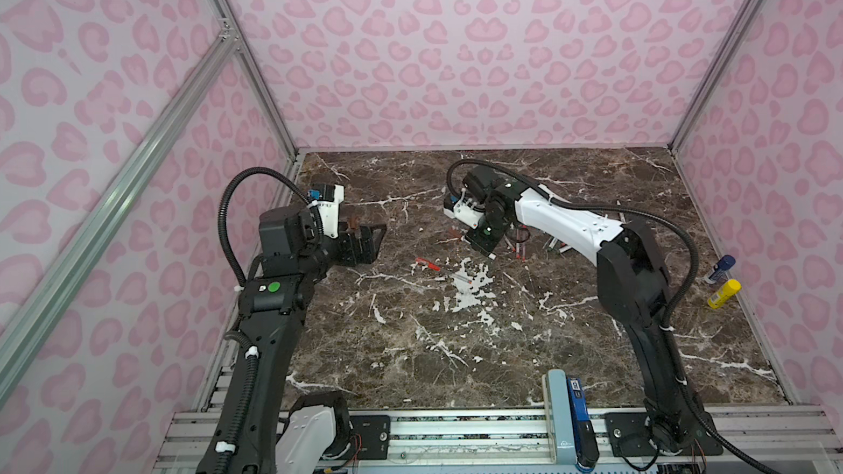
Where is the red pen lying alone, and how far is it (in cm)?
(420, 260), 98.7 cm
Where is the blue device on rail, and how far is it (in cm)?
(581, 424), 72.6 cm
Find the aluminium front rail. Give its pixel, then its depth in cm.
(418, 436), 76.0 cm
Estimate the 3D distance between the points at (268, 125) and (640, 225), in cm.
102.1
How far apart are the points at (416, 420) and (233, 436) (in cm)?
45.0
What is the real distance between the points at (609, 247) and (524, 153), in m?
0.690
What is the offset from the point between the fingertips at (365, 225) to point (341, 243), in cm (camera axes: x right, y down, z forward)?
-1.7, 1.9, -10.0
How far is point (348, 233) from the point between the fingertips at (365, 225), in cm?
11.2
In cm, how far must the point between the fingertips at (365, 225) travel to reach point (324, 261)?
14.4
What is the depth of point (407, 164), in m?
1.199
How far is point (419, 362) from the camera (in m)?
0.839
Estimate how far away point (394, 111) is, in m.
1.167
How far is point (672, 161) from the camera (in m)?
1.204
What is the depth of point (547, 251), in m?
1.000
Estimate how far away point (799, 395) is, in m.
0.833
